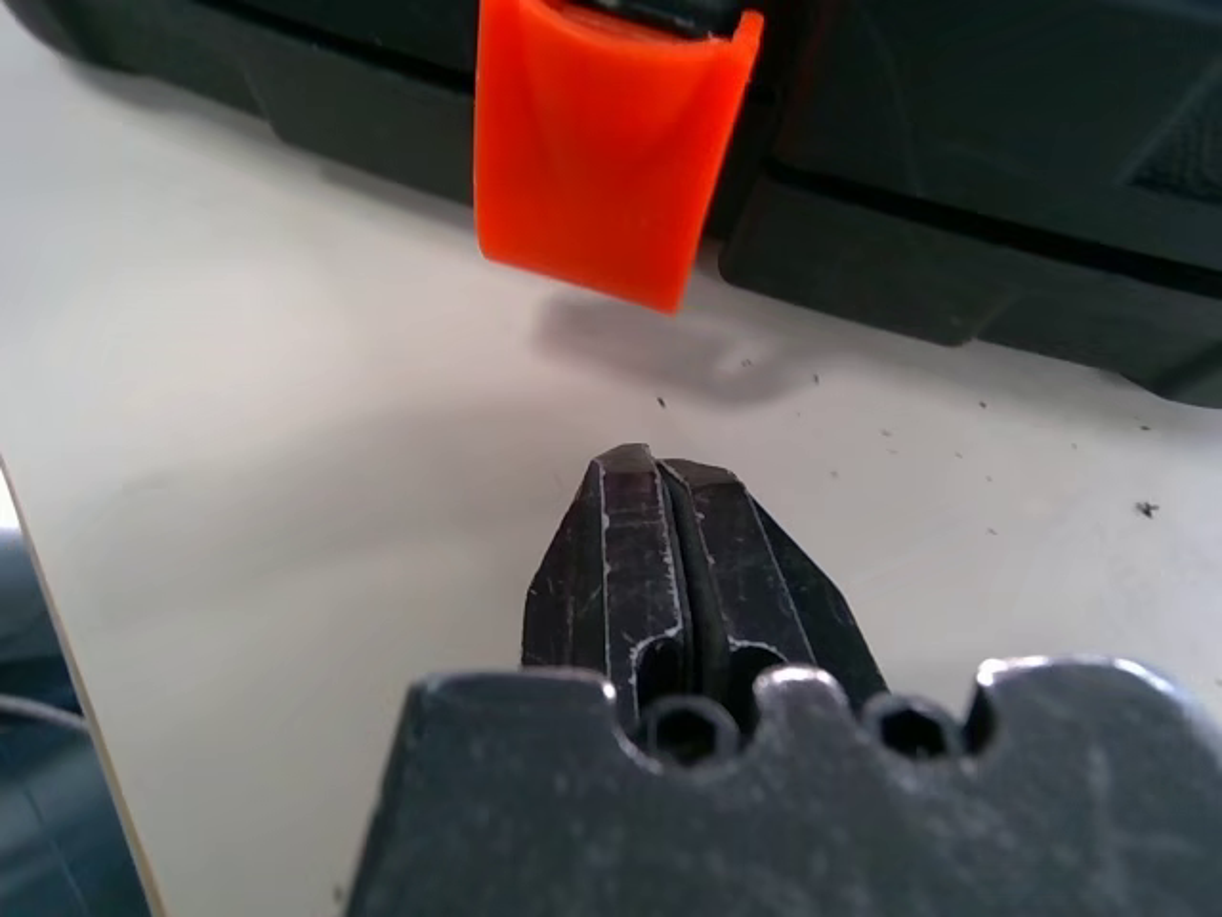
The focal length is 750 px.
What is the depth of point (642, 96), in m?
0.076
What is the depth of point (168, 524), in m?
0.115
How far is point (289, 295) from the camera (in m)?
0.132
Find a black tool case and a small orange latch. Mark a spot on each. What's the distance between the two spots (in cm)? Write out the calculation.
Black tool case: pixel (951, 170), depth ≈ 9.2 cm
Small orange latch: pixel (604, 113), depth ≈ 7.8 cm
Difference in the image plane ≈ 4.3 cm
Depth difference = 9.2 − 7.8 = 1.4 cm
Straight-line distance = √(difference in the image plane² + depth difference²) = √(4.3² + 1.4²) = 4.5 cm
